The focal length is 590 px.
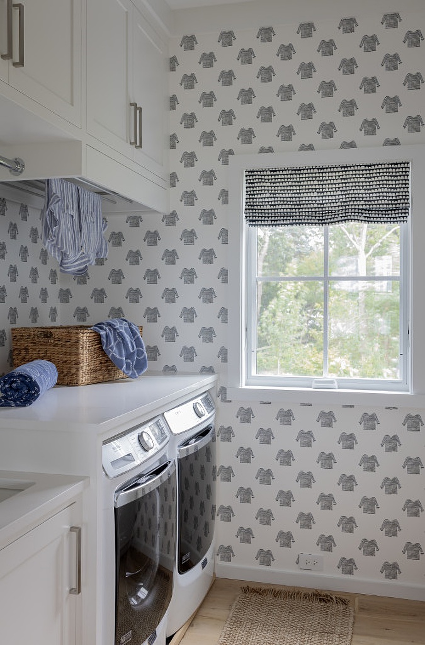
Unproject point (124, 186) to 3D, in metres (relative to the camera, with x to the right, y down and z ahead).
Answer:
(-0.33, -0.51, 2.25)

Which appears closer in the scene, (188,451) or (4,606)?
(4,606)

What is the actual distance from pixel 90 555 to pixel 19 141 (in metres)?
1.27

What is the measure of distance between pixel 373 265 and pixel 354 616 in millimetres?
1496

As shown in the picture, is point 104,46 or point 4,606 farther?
point 104,46

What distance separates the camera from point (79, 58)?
1.89 metres

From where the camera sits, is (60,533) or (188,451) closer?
(60,533)

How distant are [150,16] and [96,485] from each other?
1.98 m

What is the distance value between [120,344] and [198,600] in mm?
1095

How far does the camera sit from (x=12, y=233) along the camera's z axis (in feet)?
7.90

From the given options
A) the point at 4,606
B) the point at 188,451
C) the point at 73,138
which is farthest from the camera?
the point at 188,451

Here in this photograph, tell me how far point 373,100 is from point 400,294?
0.86m

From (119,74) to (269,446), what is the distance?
66.7 inches

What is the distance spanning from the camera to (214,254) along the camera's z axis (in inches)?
109

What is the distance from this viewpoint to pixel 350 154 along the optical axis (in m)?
2.60

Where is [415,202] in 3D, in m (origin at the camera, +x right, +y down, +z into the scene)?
(0.87, -0.51, 2.54)

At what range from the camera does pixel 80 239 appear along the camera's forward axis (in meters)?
2.29

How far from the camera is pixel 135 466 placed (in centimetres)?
170

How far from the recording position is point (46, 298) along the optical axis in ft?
8.99

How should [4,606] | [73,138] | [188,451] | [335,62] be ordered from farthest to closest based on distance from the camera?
[335,62] > [188,451] > [73,138] > [4,606]

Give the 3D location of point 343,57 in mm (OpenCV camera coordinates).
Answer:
(578, -1169, 2617)

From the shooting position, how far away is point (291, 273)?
278 cm

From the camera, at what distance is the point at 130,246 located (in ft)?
9.40
